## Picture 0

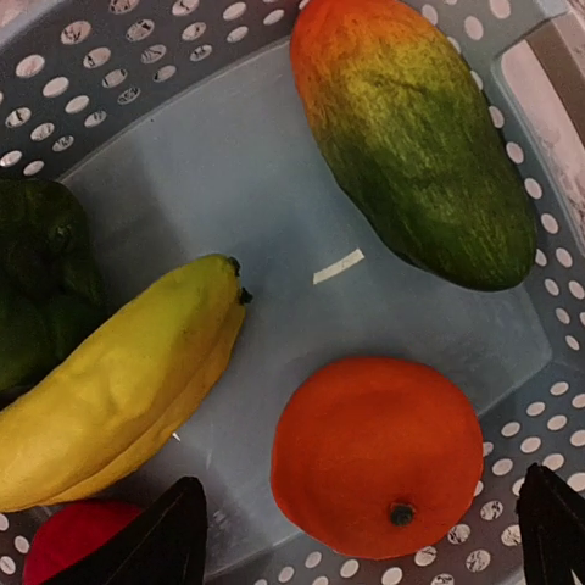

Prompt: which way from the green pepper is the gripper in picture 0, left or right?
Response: right

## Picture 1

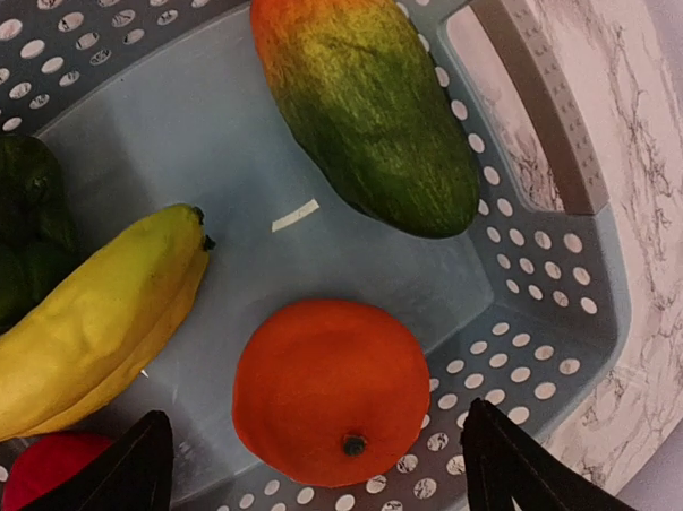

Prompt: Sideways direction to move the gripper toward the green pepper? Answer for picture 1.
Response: left

